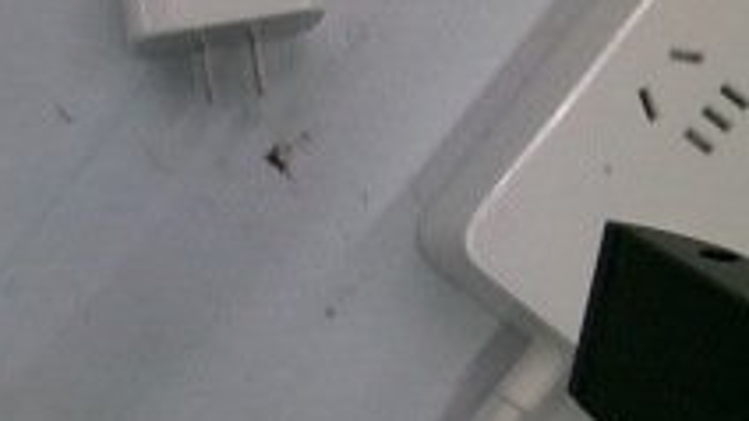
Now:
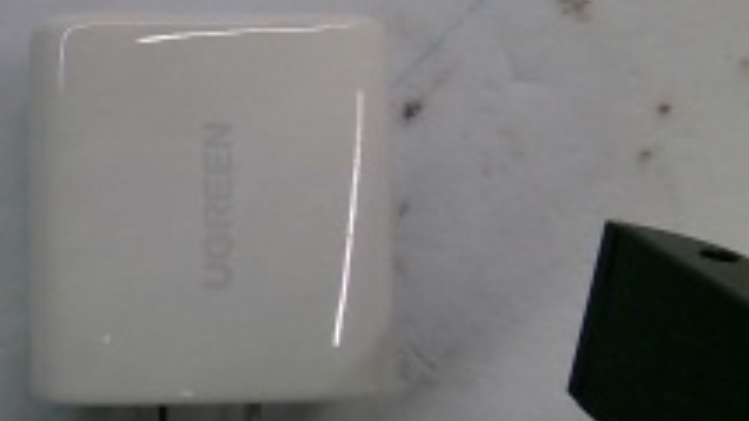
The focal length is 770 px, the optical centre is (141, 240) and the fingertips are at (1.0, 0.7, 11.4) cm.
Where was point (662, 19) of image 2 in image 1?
out of view
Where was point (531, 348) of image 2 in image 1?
[424, 7]
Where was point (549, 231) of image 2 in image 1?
out of view
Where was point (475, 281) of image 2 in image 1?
out of view
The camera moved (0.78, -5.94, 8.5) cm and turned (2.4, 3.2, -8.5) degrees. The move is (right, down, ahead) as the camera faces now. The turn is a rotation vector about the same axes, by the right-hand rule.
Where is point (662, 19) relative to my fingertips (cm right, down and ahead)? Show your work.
Match in image 1: out of view, so can't triangulate
Estimated depth: about 12.5 cm
Right of the camera = (x - centre x) * depth / focal length = (662 - 141) * 12.5 / 770 = 8.5 cm
Down from the camera = (y - centre y) * depth / focal length = (19 - 240) * 12.5 / 770 = -3.6 cm
From the fingertips = (right, down, depth) - fingertips = (8.5, -3.6, 12.5) - (1.0, 0.7, 11.4) = (7.5, -4.3, 1.1) cm
Would closing now pinch that exact spot? no
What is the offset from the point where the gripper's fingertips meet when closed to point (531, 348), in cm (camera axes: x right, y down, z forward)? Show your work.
Match in image 1: (424, 7)
Lens distortion: small
Without the rotation = (424, 7) rotated by (-2.4, -3.2, 8.5) degrees = (401, 86)
Shift in y = 86 - 348 = -262 px
Pixels from centre = 86 - 240 = -154 px
Depth = (focal length * move down - pixels from centre * move ahead) / shift = (770 * (-5.94) - (-154) * 8.5) / (-262) = (-4573.8 - (-1309)) / (-262) = -3264.8 / (-262) = 12.5 cm
Right of the camera = (x - centre x) * depth / focal length = (531 - 141) * 12.5 / 770 = 6.3 cm
Down from the camera = (y - centre y) * depth / focal length = (348 - 240) * 12.5 / 770 = 1.8 cm
From the fingertips = (right, down, depth) - fingertips = (6.3, 1.8, 12.5) - (1.0, 0.7, 11.4) = (5.3, 1.1, 1.1) cm
Would closing now pinch that exact spot? no
